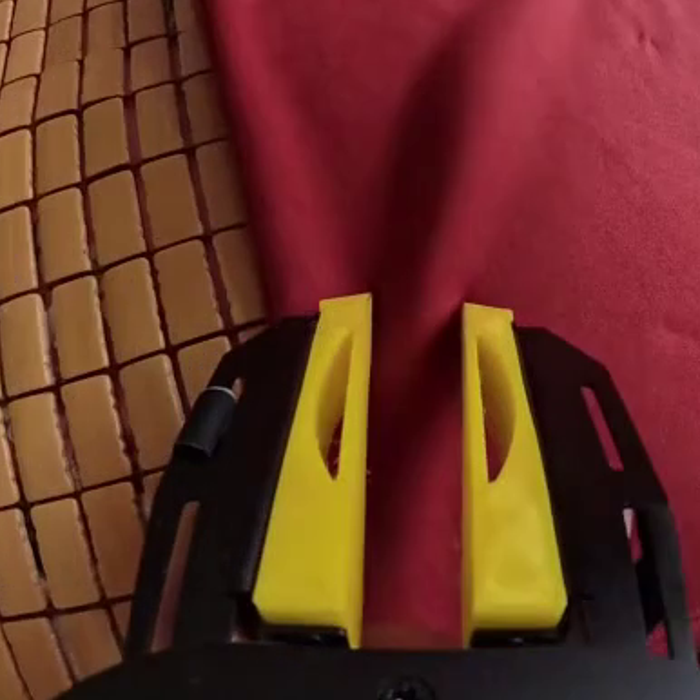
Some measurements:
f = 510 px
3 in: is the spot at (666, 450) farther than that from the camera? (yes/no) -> yes
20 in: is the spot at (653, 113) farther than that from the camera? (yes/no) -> no
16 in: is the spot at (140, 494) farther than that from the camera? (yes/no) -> no
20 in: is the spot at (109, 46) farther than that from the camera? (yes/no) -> no
